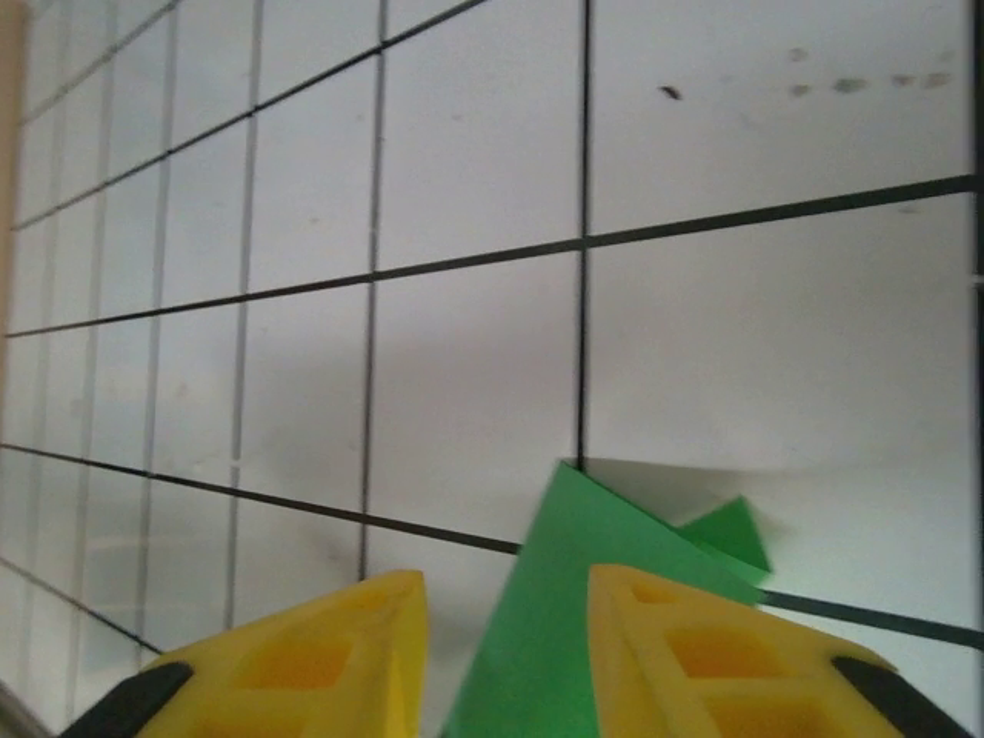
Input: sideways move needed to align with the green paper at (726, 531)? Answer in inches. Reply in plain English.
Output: Lining my fingers up with the green paper at (726, 531) takes a sideways move of 2.4 inches right.
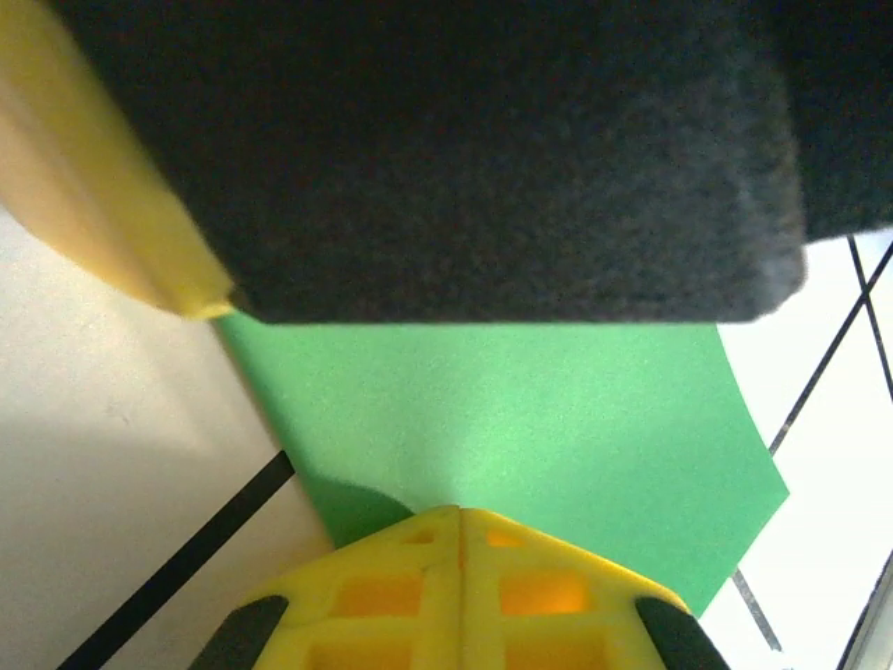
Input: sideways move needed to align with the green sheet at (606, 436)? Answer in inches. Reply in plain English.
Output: Lining my fingers up with the green sheet takes a sideways move of 1.3 inches right.
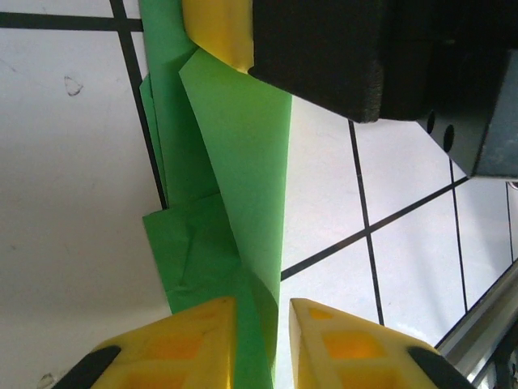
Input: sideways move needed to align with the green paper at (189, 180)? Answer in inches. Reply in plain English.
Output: Lining my fingers up with the green paper at (189, 180) takes a sideways move of 1.0 inches left.
